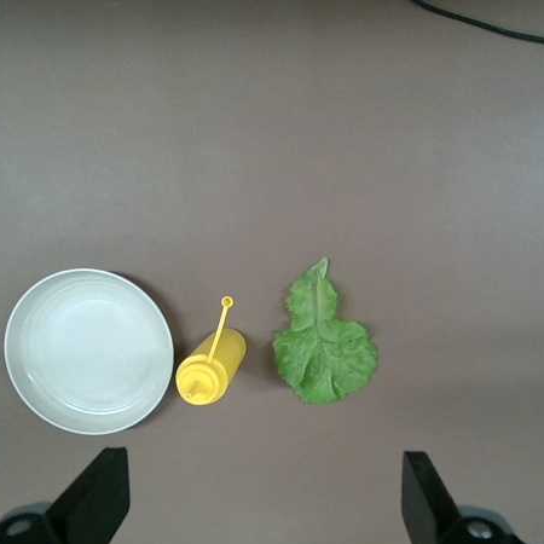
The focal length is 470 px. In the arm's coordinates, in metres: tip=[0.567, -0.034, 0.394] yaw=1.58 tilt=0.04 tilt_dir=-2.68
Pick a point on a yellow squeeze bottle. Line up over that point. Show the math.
Yellow squeeze bottle: at (204, 374)
Where the gripper would land: (293, 316)
Error right in the image ≈ -0.075 m
Error up in the image ≈ -0.031 m
Image right, in the arm's axes = (cos(yaw), sin(yaw)) = (cos(1.58), sin(1.58)) = (-0.009, 1.000)
Image up, in the arm's axes = (-sin(yaw), cos(yaw)) = (-1.000, -0.009)
Move = error right · image right + error up · image up = -0.075 · (-0.009, 1.000) + (-0.031) · (-1.000, -0.009) = (0.032, -0.075) m
Target = tip + move = (0.567, -0.034) + (0.032, -0.075) = (0.599, -0.109) m
Length of the move = √(0.032² + (-0.075)²) = 0.082 m
Lined up already (within 0.02 m)? 0.082 ≥ 0.02, so no
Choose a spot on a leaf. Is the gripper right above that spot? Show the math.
Leaf: at (325, 353)
Where the gripper would land: (293, 316)
Error right in the image ≈ 0.037 m
Error up in the image ≈ -0.043 m
Image right, in the arm's axes = (cos(yaw), sin(yaw)) = (cos(1.58), sin(1.58)) = (-0.009, 1.000)
Image up, in the arm's axes = (-sin(yaw), cos(yaw)) = (-1.000, -0.009)
Move = error right · image right + error up · image up = 0.037 · (-0.009, 1.000) + (-0.043) · (-1.000, -0.009) = (0.043, 0.037) m
Target = tip + move = (0.567, -0.034) + (0.043, 0.037) = (0.610, 0.003) m
Length of the move = √(0.043² + 0.037²) = 0.057 m
Lined up (within 0.02 m)? 0.057 ≥ 0.02, so no
